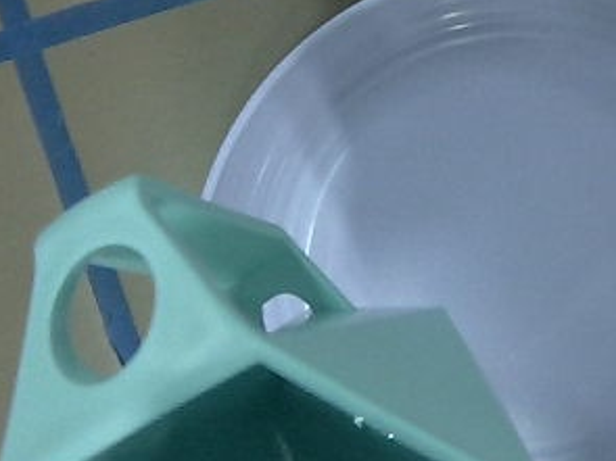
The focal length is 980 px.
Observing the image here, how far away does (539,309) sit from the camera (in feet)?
1.026

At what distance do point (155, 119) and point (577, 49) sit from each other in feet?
0.454

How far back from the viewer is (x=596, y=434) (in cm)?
31.7

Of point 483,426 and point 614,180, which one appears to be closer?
point 483,426

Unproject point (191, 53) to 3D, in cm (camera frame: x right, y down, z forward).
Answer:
(-3.7, -5.7, 32.2)

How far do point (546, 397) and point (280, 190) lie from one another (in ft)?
0.362

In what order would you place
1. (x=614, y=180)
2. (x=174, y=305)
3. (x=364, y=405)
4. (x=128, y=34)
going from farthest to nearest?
1. (x=128, y=34)
2. (x=614, y=180)
3. (x=174, y=305)
4. (x=364, y=405)

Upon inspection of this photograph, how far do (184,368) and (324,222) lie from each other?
16.1cm

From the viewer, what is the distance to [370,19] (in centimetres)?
29.3

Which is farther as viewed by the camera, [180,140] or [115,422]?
[180,140]

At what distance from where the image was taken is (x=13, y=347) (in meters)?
0.358

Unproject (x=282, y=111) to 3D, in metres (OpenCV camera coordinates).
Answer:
(-0.008, -0.037, 0.307)

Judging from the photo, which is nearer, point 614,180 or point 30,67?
point 614,180

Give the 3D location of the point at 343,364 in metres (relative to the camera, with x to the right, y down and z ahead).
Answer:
(0.006, 0.021, 0.159)

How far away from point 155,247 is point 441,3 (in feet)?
0.472

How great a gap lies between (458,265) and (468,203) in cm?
2.1

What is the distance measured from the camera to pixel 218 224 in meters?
0.216

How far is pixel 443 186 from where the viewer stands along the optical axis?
31.1 cm

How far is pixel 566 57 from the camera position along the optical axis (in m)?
0.290

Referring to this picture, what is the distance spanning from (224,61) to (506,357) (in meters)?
0.133

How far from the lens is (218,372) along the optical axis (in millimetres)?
160

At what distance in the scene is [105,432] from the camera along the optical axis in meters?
0.165

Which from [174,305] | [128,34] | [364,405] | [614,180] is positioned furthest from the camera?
[128,34]
